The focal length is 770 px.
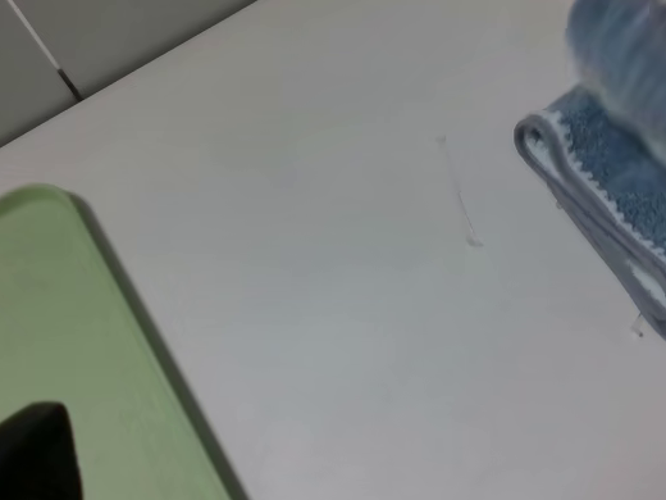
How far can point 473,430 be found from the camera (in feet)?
1.371

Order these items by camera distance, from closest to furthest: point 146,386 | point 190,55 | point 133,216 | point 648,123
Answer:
point 648,123, point 146,386, point 133,216, point 190,55

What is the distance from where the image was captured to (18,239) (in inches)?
21.22

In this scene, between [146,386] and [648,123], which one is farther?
[146,386]

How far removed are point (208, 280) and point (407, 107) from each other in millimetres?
181

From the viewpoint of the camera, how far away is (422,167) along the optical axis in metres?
0.510

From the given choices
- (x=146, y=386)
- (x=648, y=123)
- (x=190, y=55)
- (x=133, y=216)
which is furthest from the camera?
(x=190, y=55)

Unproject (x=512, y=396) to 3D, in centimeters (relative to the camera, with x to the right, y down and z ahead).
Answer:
(9.9, 8.1, 42.3)

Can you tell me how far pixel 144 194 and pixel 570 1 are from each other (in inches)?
13.03

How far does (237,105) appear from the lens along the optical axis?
565 millimetres

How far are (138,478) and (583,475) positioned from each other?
0.335 meters

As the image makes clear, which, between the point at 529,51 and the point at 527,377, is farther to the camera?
the point at 529,51

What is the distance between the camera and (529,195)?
484mm

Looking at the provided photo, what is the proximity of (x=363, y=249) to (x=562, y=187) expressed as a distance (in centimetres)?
12.7

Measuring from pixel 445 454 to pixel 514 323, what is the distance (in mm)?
86

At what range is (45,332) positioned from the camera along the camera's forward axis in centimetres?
49.8

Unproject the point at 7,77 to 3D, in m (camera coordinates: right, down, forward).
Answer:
(-0.226, -0.120, 0.557)

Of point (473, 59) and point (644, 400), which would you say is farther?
point (473, 59)

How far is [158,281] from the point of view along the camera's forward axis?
50.4cm

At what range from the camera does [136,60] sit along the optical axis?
23.79 inches

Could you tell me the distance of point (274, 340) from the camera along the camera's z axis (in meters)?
0.468

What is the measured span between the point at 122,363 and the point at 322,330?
122mm

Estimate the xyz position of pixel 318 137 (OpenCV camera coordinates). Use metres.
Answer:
(-0.010, -0.077, 0.538)
